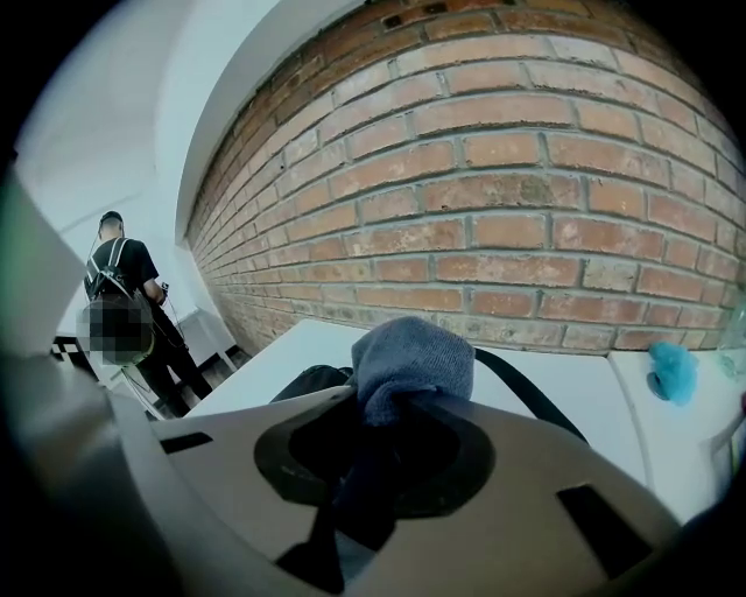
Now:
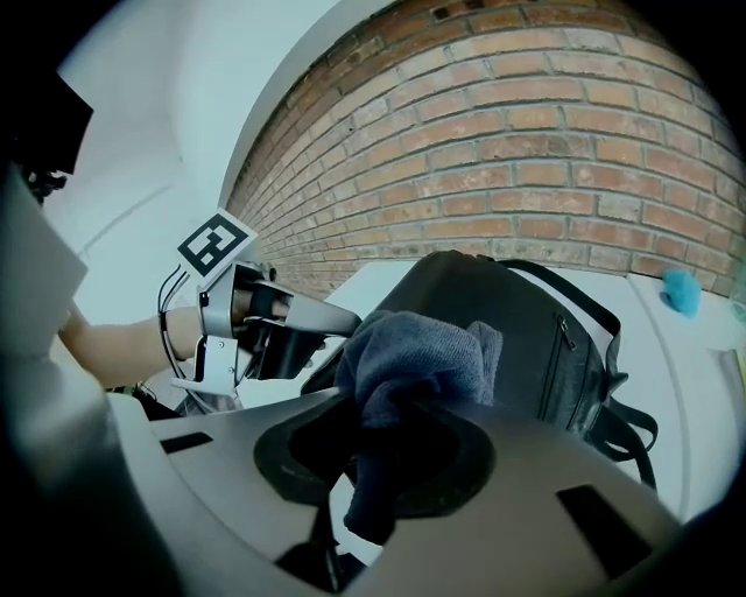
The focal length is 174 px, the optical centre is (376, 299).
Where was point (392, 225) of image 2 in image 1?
[323, 284]
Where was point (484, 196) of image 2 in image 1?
[426, 260]
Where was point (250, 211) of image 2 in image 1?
[203, 239]
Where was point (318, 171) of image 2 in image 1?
[254, 212]
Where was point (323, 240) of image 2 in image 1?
[262, 286]
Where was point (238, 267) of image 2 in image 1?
moved
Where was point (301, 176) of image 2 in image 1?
[241, 214]
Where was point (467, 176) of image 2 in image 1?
[405, 233]
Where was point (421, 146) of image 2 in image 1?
[350, 191]
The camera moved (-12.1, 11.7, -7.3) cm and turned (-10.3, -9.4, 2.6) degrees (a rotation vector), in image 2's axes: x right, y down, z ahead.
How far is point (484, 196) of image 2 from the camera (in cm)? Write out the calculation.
Same point in image 1: (426, 260)
Lens distortion: too large to triangulate
Depth by eye ~ 33.6 cm
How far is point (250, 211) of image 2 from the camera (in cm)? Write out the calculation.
Same point in image 1: (203, 239)
Lens distortion: too large to triangulate
Depth by eye ~ 105.5 cm
